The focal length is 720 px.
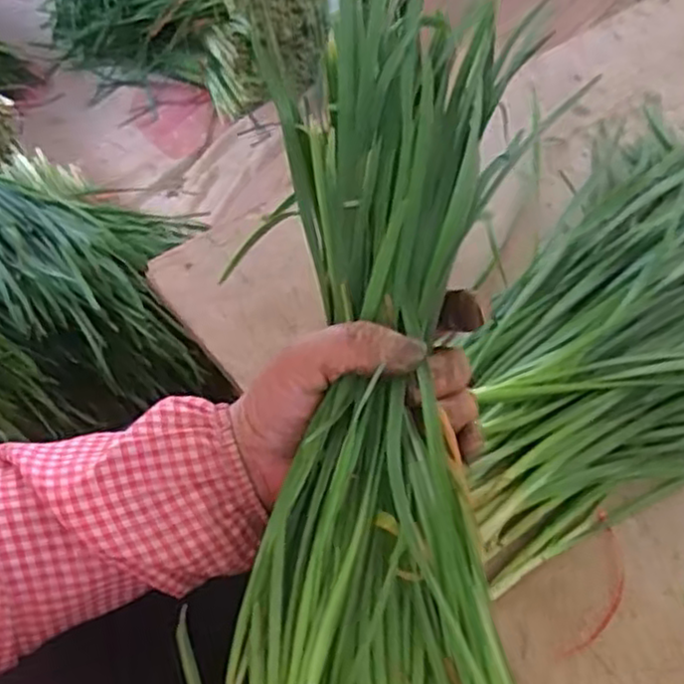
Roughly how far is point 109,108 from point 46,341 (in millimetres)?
721

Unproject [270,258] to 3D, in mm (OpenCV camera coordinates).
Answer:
(-58, -62, 586)

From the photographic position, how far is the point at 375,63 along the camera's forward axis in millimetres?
324

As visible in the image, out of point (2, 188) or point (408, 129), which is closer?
point (408, 129)

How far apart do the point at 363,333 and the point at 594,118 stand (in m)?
0.491

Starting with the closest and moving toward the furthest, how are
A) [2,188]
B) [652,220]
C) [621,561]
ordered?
1. [621,561]
2. [652,220]
3. [2,188]

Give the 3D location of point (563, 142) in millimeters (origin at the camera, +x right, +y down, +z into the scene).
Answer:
(191, -168, 692)

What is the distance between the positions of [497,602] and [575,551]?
6.1 centimetres

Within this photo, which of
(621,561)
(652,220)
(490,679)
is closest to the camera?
(490,679)

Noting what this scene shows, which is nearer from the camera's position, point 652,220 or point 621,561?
point 621,561

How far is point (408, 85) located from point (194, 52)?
1.078 metres

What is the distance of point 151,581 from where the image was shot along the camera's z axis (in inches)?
12.27

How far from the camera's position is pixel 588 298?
495 millimetres

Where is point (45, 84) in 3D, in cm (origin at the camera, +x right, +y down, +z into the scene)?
(-53.3, -44.9, 133.7)

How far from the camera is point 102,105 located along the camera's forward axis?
1.332 meters

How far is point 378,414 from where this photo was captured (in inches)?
11.28

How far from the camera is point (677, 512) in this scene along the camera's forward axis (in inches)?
18.54

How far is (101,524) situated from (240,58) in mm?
1099

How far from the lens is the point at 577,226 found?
0.538m

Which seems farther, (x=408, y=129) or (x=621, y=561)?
(x=621, y=561)

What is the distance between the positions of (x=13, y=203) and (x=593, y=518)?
70.3cm

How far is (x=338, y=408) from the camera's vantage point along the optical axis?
0.299m

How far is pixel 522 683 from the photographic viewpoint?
1.319 ft
